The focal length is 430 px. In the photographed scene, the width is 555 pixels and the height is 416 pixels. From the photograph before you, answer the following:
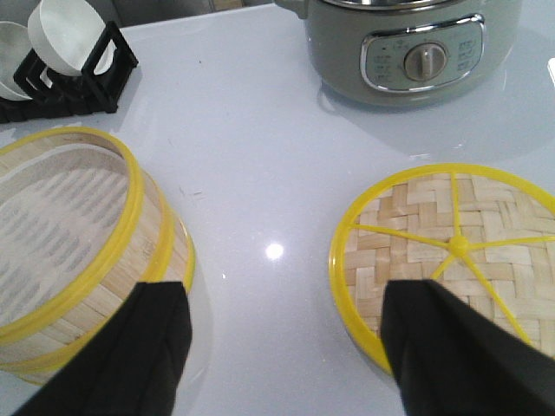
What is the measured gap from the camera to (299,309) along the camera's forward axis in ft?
1.312

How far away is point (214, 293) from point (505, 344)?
373 millimetres

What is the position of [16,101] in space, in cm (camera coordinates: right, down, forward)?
(-40.2, -14.9, 67.0)

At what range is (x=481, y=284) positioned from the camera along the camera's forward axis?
0.339 m

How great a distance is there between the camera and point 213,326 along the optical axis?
0.409 metres

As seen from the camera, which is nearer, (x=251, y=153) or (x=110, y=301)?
(x=110, y=301)

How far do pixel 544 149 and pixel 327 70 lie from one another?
24.6 centimetres

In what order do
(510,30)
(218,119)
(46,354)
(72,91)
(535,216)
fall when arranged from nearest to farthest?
(46,354) → (535,216) → (510,30) → (218,119) → (72,91)

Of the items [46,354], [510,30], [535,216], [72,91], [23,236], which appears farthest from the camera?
[72,91]

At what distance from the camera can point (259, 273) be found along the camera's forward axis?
431 millimetres

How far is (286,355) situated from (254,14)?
0.565m

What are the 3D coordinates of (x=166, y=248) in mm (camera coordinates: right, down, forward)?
(-101, 47, 400)

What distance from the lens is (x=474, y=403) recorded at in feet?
0.234

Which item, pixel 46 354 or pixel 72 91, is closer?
pixel 46 354

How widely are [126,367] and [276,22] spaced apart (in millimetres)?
689

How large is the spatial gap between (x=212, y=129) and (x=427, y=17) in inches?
11.57

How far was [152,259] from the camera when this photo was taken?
0.378 m

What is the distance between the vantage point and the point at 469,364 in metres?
0.079

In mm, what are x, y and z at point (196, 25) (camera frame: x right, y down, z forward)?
(-134, -296, 738)

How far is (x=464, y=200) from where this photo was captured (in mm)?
392

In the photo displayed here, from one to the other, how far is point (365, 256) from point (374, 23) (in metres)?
0.226

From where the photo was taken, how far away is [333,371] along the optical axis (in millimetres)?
361

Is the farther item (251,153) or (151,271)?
(251,153)
